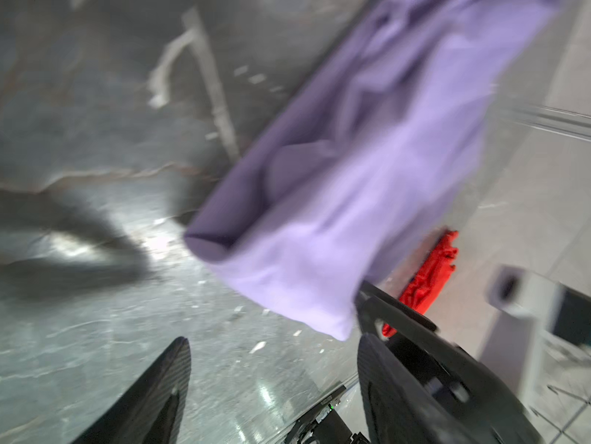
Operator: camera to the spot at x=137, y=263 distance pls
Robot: 0.090m
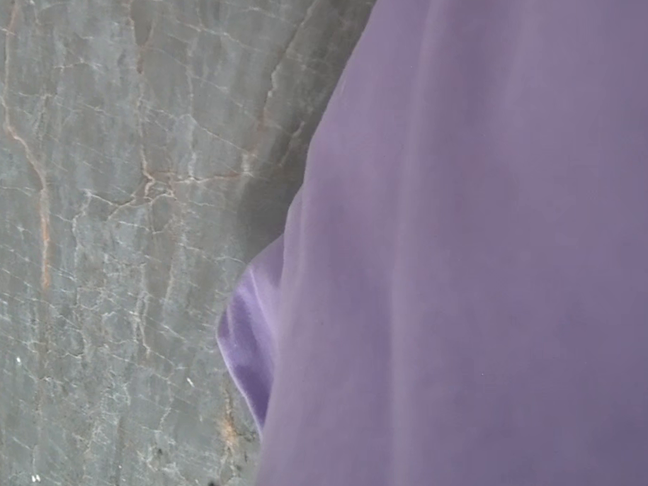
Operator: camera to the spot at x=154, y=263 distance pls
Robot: 0.290m
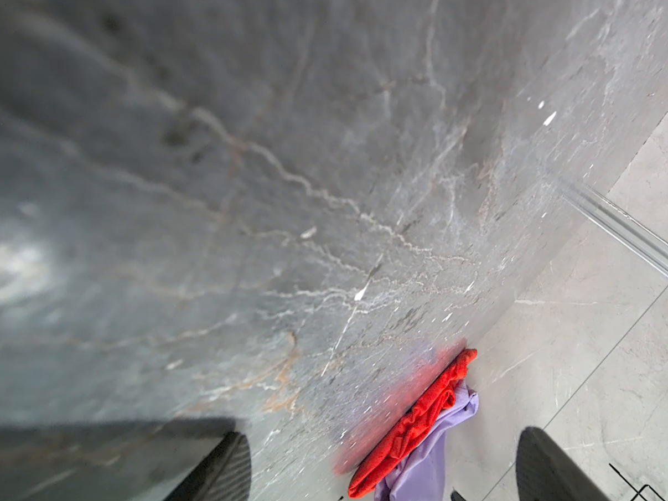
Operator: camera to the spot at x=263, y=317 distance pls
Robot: 0.070m
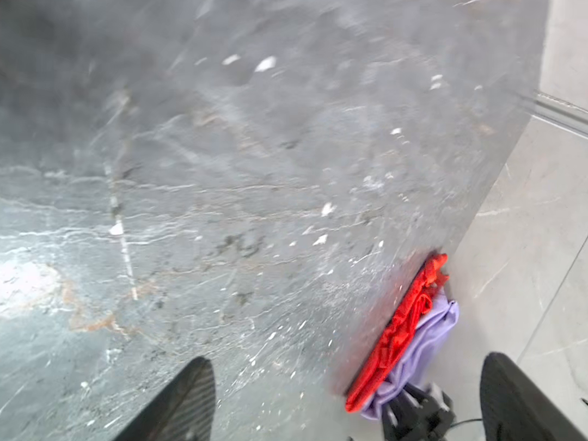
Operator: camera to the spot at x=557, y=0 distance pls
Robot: 0.401m
